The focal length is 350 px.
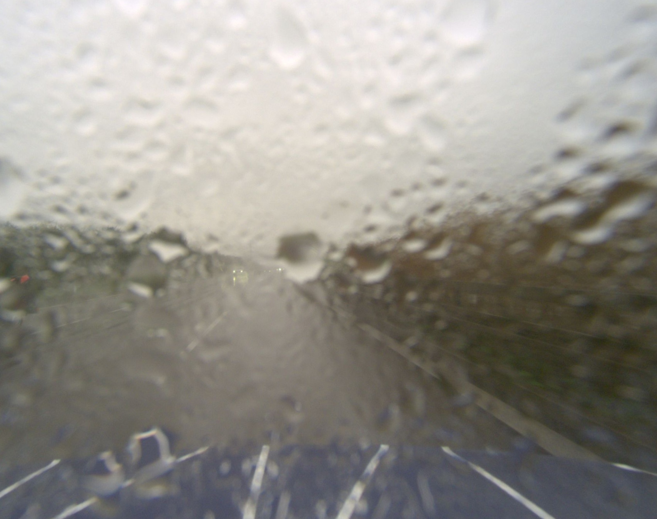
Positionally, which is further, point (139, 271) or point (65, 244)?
point (139, 271)

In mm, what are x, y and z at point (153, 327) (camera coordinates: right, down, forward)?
(-4944, 1918, 9031)

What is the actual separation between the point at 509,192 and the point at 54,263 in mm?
32975

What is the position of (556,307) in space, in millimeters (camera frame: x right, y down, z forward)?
(2546, 566, 4586)

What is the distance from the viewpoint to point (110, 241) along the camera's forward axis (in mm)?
36815

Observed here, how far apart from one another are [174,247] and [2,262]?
4405cm

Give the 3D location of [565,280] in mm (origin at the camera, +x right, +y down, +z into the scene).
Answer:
(3082, 291, 5360)

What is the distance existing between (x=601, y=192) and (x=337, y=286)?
12.5m

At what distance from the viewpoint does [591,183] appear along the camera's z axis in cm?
462

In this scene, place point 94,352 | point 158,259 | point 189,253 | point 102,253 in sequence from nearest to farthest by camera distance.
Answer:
1. point 94,352
2. point 102,253
3. point 158,259
4. point 189,253

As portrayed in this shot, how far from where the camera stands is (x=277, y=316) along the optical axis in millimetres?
8902

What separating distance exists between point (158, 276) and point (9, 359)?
46.0 metres

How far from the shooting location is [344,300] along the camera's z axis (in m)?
14.4

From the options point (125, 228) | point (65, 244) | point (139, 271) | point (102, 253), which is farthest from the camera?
point (139, 271)

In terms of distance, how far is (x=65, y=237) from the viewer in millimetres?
28861

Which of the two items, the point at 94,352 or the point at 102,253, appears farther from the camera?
the point at 102,253

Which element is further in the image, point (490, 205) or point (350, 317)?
point (350, 317)

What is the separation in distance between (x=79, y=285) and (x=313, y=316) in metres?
26.7

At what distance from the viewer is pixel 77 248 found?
32.0 metres

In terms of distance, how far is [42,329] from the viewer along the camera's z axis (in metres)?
8.38

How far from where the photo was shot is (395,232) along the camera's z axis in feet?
37.4

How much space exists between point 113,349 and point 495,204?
7.83m

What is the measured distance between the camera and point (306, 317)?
9.96 meters
